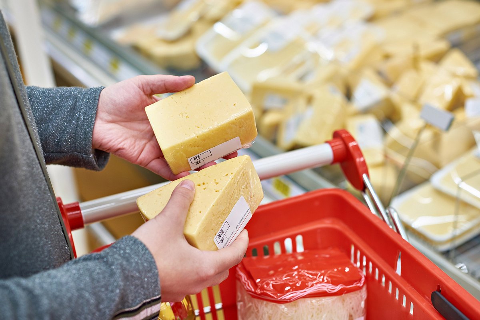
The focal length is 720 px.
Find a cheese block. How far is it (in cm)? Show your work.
Position in the image: (209, 199)
Edge pixels: (145, 219), (257, 177)
Span in the image = √((257 - 145)² + (219 - 177)²) = 120 px
Real span ≈ 13.0 cm
Depth = focal length · real span / span in the image = 720 · 13.0 / 120 = 78.0 cm
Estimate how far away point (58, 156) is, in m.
0.879
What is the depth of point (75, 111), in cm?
87.7
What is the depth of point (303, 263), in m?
0.880
